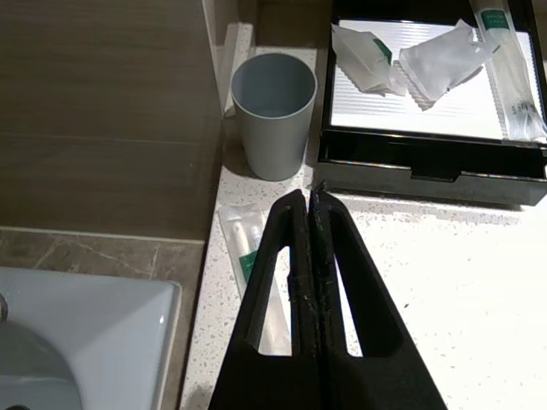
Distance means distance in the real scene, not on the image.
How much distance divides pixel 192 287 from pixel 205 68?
0.38 meters

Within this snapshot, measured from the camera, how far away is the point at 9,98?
49.0 cm

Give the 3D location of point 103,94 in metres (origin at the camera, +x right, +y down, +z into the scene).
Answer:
(-0.166, -0.107, 0.472)

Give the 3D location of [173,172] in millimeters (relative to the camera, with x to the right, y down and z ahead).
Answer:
(-120, -39, 581)

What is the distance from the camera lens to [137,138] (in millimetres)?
530

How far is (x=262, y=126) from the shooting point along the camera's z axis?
0.41 m

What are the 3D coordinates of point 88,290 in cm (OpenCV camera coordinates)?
(-26.8, 12.3, 68.8)

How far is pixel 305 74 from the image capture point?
438 mm

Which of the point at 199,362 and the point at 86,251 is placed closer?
the point at 199,362

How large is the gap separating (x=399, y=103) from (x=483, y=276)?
0.18 metres

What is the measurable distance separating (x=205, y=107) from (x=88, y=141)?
0.16 meters

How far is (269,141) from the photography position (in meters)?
0.43

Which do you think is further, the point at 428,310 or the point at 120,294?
the point at 120,294

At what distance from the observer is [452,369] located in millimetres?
406

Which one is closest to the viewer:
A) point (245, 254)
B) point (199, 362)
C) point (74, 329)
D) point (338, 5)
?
point (199, 362)

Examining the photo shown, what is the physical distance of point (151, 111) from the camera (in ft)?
1.60

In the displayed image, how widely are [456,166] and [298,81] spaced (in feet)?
0.55

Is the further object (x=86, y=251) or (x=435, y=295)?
(x=86, y=251)

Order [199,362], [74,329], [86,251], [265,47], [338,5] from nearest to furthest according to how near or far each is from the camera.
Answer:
[199,362], [338,5], [265,47], [74,329], [86,251]

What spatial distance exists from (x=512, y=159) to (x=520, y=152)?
1.0 centimetres

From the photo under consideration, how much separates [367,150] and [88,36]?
265 mm

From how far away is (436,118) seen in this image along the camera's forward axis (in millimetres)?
456

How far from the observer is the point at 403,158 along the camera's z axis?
0.46 meters
